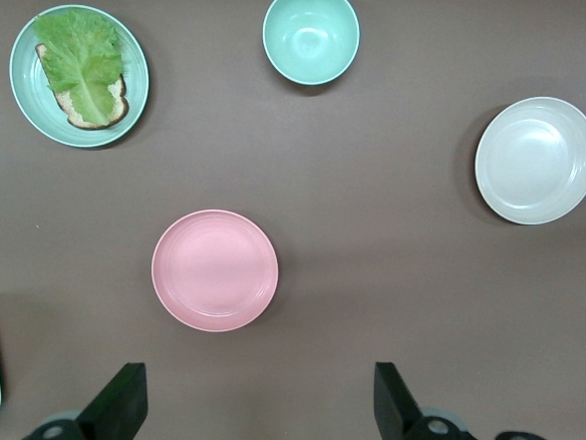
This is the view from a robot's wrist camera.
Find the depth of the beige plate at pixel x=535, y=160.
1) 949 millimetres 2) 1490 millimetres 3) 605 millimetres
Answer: 3
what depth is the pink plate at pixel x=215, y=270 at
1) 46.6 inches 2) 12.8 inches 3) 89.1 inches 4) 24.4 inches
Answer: 4
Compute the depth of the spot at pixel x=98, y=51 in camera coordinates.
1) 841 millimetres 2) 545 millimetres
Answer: 2
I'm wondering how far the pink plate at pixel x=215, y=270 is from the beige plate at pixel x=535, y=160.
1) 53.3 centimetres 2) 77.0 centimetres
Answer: 1
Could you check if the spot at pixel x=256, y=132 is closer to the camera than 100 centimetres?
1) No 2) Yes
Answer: 2
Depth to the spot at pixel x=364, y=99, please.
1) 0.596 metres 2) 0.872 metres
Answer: 1
